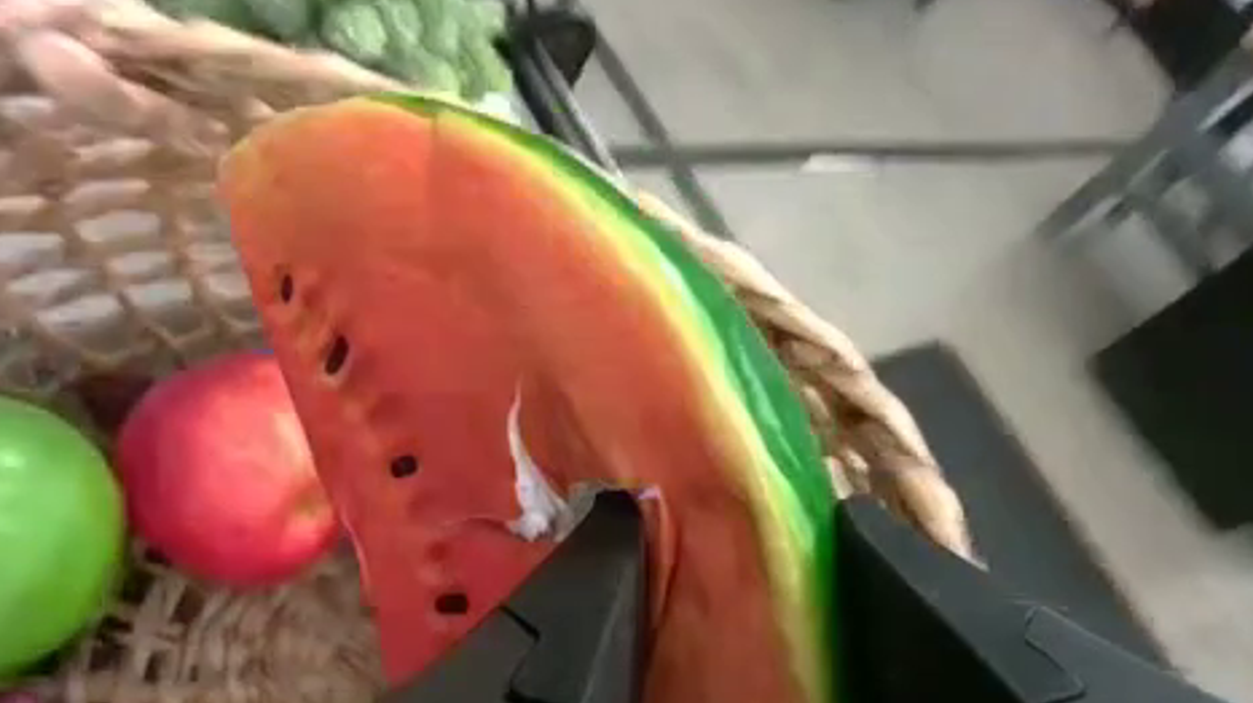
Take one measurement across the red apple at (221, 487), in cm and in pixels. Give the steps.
Actual size ≈ 7.1 cm
Endpoints: (177, 371), (258, 582)
Size in the image = sqrt((258 - 177)^2 + (582 - 371)^2) = 226 px
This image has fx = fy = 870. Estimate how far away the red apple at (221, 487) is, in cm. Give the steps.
Distance = focal length * actual size / size in the image = 870 * 7.1 / 226 = 27.3 cm
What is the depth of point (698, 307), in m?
0.096
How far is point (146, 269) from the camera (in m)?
0.269
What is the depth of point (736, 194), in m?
2.305
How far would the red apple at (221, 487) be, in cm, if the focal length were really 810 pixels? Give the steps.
Distance = focal length * actual size / size in the image = 810 * 7.1 / 226 = 25.4 cm
